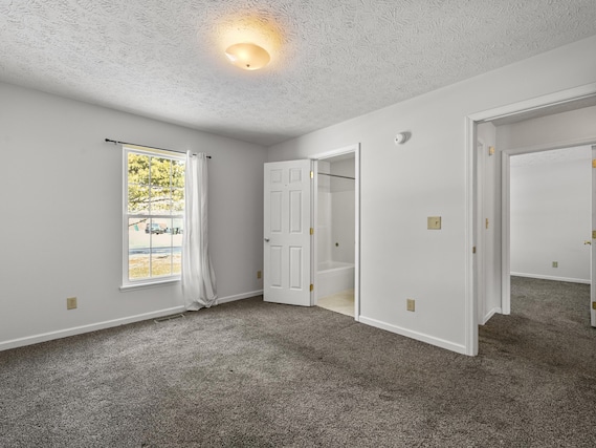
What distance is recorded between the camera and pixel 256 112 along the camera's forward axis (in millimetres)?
3432

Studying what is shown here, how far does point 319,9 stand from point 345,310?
131 inches

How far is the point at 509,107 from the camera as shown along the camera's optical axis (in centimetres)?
242

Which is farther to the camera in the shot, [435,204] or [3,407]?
[435,204]

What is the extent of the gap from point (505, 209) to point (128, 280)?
15.7 feet

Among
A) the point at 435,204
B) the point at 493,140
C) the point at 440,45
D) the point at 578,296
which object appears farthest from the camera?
the point at 578,296

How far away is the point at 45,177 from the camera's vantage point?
9.43ft

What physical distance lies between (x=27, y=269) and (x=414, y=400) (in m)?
3.54

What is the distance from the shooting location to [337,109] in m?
3.36

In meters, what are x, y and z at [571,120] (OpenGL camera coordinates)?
(3.20, 1.21, -3.49)

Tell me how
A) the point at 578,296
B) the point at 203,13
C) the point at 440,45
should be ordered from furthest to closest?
the point at 578,296, the point at 440,45, the point at 203,13

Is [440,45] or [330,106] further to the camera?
[330,106]

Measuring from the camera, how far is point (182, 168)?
3.97 m

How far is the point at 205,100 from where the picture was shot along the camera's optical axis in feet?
10.0

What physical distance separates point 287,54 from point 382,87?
106 cm

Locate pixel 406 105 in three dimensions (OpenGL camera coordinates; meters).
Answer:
(1.14, 1.24, -3.09)

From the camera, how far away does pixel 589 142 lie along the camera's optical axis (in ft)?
11.1

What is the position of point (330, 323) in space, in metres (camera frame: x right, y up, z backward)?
(0.37, -1.16, -3.42)

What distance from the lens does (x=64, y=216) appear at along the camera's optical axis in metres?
2.98

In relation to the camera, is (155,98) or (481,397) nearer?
(481,397)

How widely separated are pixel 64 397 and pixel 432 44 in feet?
11.6

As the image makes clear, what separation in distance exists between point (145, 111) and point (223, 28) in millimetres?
1955

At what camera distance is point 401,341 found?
291 cm
